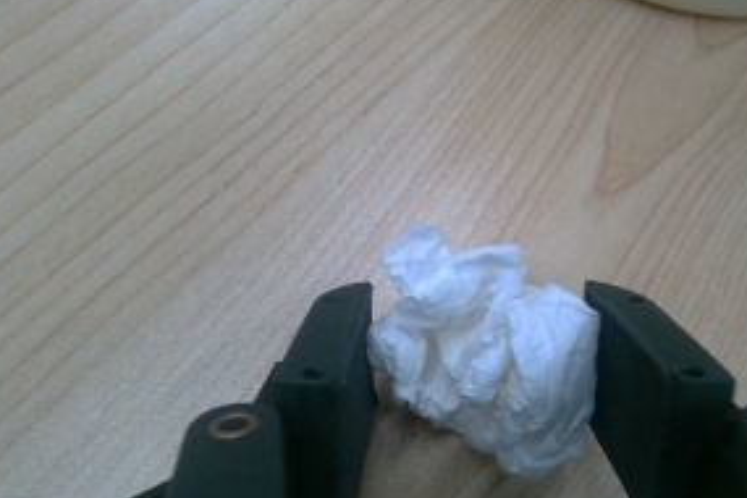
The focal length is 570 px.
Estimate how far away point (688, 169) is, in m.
0.14
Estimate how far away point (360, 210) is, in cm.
12.7
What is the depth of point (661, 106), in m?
0.14
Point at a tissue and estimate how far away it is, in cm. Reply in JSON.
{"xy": [483, 342], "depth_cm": 8.6}
